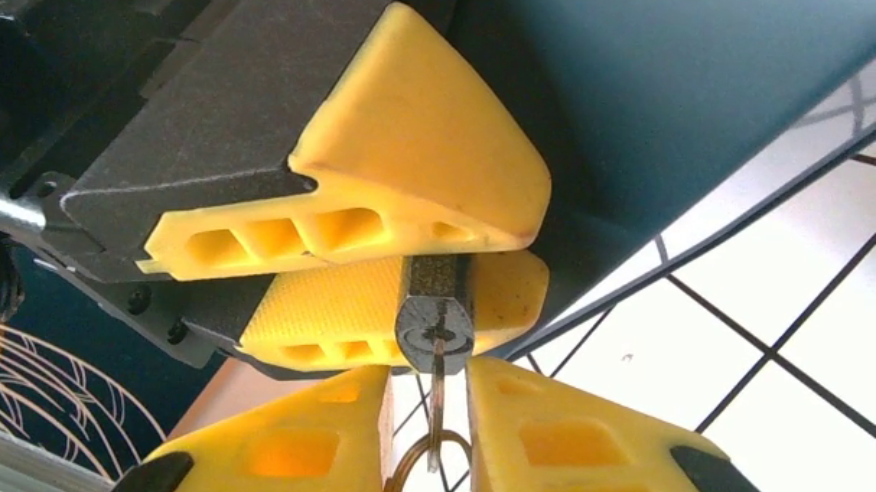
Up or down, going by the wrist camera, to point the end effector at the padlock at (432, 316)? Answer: Move up in the image.
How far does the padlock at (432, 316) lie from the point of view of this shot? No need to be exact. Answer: About 4 in from the camera.
